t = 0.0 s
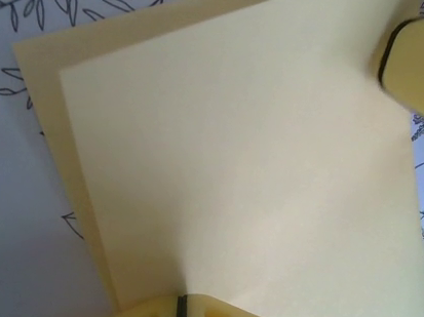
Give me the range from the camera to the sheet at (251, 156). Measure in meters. 0.094 m
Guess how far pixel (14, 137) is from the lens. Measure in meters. 0.067 m
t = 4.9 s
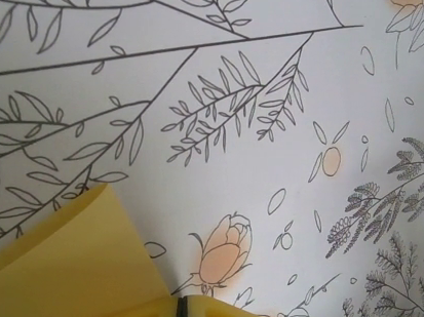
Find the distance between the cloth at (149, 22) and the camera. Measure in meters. 0.078 m
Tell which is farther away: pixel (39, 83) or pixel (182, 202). Pixel (182, 202)
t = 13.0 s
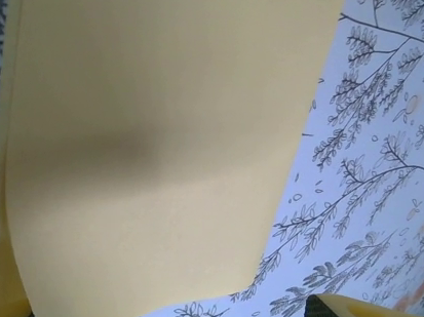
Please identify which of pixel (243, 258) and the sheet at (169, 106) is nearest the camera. The sheet at (169, 106)
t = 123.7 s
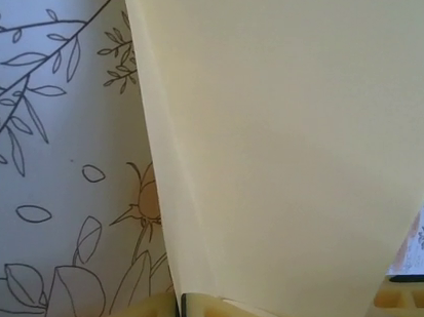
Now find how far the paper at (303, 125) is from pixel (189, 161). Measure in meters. 0.034 m
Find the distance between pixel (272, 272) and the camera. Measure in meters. 0.116 m
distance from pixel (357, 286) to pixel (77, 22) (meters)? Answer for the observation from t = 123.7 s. 0.106 m
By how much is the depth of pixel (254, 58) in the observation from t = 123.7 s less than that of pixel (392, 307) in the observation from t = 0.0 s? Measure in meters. 0.035 m
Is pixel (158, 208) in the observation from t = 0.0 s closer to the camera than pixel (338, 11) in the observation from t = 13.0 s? Yes
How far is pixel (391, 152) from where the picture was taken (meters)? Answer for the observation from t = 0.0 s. 0.121 m
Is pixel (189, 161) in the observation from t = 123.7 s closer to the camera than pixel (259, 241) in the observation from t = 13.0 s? Yes
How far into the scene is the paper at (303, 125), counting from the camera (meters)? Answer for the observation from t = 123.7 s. 0.113 m
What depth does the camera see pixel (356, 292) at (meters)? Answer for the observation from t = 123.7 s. 0.123 m
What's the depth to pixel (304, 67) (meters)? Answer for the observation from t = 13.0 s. 0.128 m
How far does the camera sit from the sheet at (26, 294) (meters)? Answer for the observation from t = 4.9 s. 0.067 m
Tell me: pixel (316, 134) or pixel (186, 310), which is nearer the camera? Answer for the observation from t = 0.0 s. Pixel (186, 310)
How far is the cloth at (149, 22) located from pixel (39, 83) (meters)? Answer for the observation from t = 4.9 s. 0.025 m
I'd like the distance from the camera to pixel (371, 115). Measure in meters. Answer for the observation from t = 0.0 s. 0.112 m
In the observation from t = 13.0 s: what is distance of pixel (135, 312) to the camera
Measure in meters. 0.119 m
